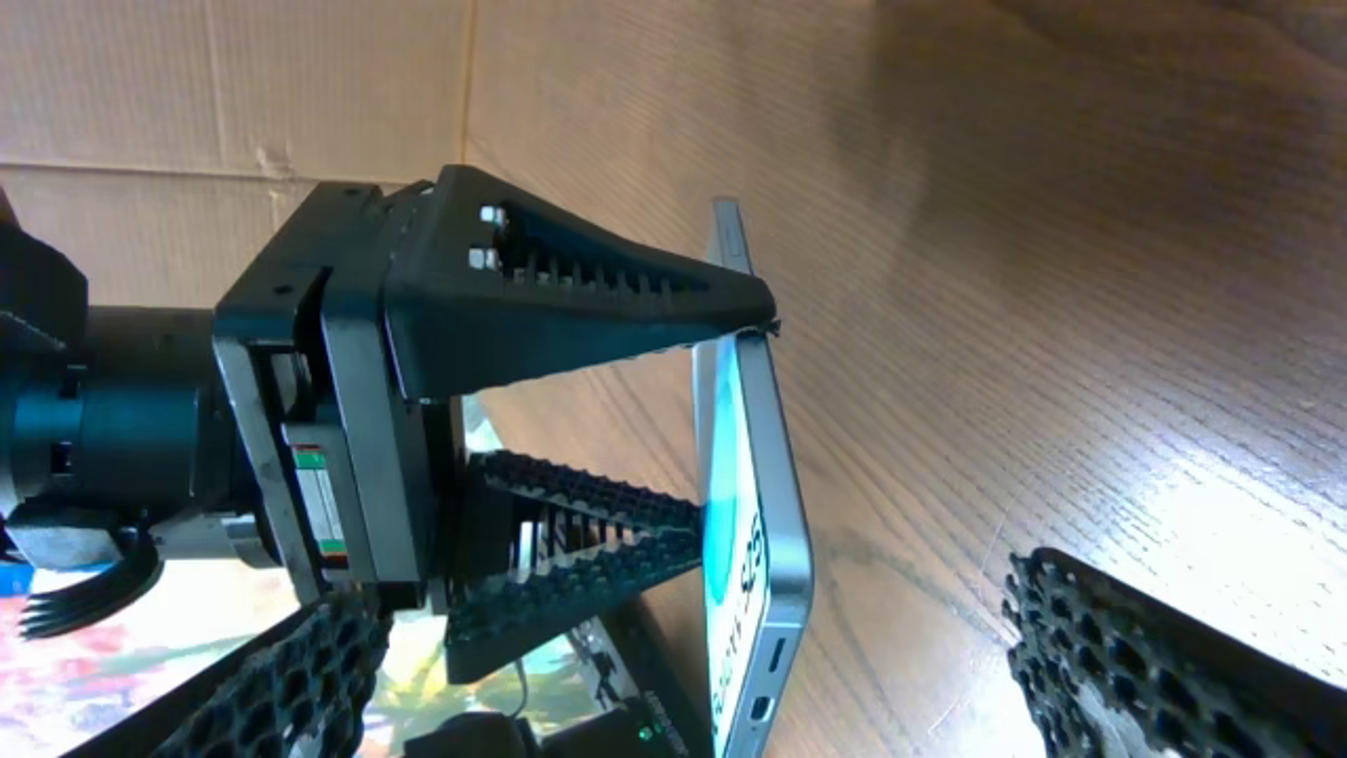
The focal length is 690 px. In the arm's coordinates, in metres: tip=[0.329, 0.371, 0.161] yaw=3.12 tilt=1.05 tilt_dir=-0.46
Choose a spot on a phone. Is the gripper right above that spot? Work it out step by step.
Phone: pixel (754, 544)
Spot straight below the gripper: (755, 603)
Gap right in the picture ≈ -0.005 m
Gap up in the picture ≈ 0.007 m
Picture right, in the arm's axes = (cos(yaw), sin(yaw)) = (cos(3.12), sin(3.12)) = (-1.000, 0.022)
Picture up, in the arm's axes = (-sin(yaw), cos(yaw)) = (-0.022, -1.000)
Move = gap right · picture right + gap up · picture up = -0.005 · (-1.000, 0.022) + 0.007 · (-0.022, -1.000) = (0.005, -0.007) m
New position = tip + move = (0.329, 0.371) + (0.005, -0.007) = (0.334, 0.364) m
Length of the move = √(0.005² + (-0.007)²) = 0.009 m
Lined up (within 0.02 m)? 0.009 < 0.02, so yes
